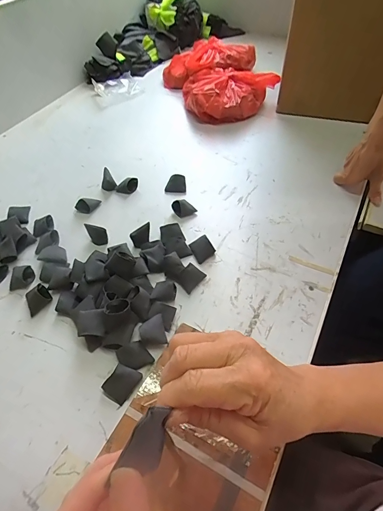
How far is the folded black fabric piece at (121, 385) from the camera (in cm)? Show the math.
Endpoints: (132, 369), (110, 400)
Actual span ≈ 4.9 cm
Span in the image = √((132 - 110)² + (400 - 369)²) = 38 px
Focal length ≈ 330 px
Distance from the camera = focal length · actual span / span in the image = 330 · 4.9 / 38 = 42.6 cm
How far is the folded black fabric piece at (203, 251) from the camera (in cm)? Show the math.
Endpoints: (195, 239), (208, 259)
Actual span ≈ 4.0 cm
Span in the image = √((208 - 195)² + (259 - 239)²) = 24 px
Distance from the camera = focal length · actual span / span in the image = 330 · 4.0 / 24 = 55.0 cm
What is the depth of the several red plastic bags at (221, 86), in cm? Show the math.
Endpoints: (194, 43), (258, 111)
Actual span ≈ 25.6 cm
Span in the image = √((258 - 194)² + (111 - 43)²) = 93 px
Distance from the camera = focal length · actual span / span in the image = 330 · 25.6 / 93 = 90.8 cm
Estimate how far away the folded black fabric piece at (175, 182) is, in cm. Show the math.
Endpoints: (164, 188), (186, 188)
Actual span ≈ 4.4 cm
Span in the image = 186 - 164 = 22 px
Distance from the camera = focal length · actual span / span in the image = 330 · 4.4 / 22 = 66.0 cm
